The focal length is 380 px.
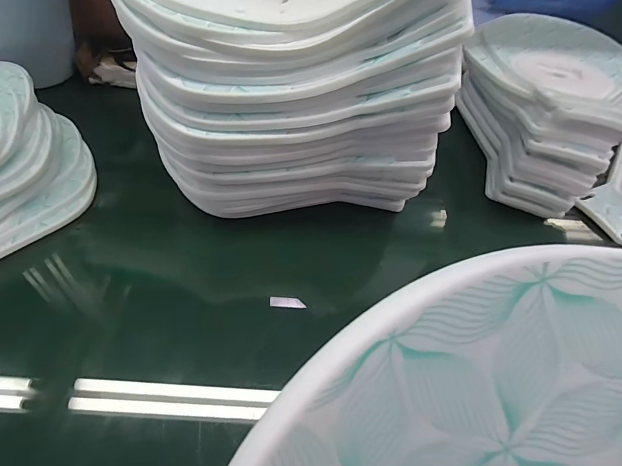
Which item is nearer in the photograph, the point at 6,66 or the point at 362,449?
the point at 362,449

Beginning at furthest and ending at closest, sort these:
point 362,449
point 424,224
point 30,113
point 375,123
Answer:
point 424,224
point 30,113
point 375,123
point 362,449

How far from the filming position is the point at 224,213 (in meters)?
0.372

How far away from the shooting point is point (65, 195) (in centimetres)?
35.9

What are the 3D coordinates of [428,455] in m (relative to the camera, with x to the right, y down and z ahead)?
(0.024, 0.046, 0.089)

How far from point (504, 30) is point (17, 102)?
1.858 feet

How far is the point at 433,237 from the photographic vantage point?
23.63 inches

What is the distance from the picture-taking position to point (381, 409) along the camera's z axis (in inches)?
3.36

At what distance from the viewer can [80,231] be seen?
676 millimetres

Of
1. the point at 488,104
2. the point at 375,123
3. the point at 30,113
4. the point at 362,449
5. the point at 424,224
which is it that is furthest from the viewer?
the point at 424,224

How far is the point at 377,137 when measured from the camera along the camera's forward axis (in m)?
0.309

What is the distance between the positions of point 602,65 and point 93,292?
109.7 centimetres

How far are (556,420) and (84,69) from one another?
0.594 meters

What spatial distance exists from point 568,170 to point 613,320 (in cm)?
36.0

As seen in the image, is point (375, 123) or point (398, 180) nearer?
point (375, 123)

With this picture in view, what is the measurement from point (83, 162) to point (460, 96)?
49.2cm

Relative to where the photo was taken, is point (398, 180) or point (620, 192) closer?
point (398, 180)

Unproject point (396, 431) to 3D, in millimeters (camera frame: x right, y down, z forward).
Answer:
(17, 41, 87)

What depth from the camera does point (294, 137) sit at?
0.974 feet

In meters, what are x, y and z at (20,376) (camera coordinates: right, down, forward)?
(-0.720, 0.350, 0.916)

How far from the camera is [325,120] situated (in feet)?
0.954

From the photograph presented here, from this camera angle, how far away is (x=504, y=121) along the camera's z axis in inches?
17.84
